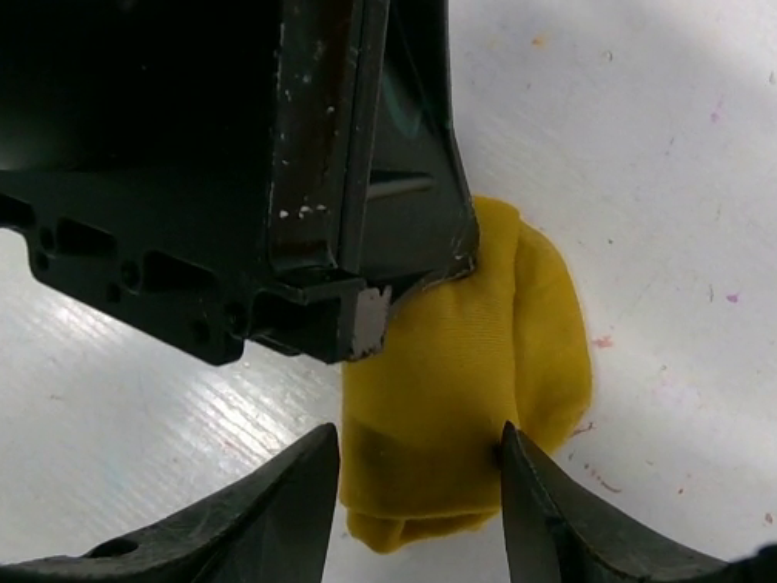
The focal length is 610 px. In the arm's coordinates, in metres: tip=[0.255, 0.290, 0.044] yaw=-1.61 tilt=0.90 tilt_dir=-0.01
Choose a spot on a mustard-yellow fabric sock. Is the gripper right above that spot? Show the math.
Mustard-yellow fabric sock: pixel (484, 350)
Spot straight below the gripper: (419, 439)
Offset right in the picture ~ 0.017 m
Offset up in the picture ~ 0.024 m
Picture right, in the arm's axes = (cos(yaw), sin(yaw)) = (cos(-1.61), sin(-1.61)) = (-0.039, -0.999)
Picture up, in the arm's axes = (-sin(yaw), cos(yaw)) = (0.999, -0.039)
Move = offset right * picture right + offset up * picture up = 0.017 * (-0.039, -0.999) + 0.024 * (0.999, -0.039) = (0.023, -0.018) m
New position = tip + move = (0.255, 0.290) + (0.023, -0.018) = (0.278, 0.272) m
Distance to move = sqrt(0.023**2 + (-0.018)**2) = 0.029 m
Lined up (within 0.02 m)? 0.029 >= 0.02, so no
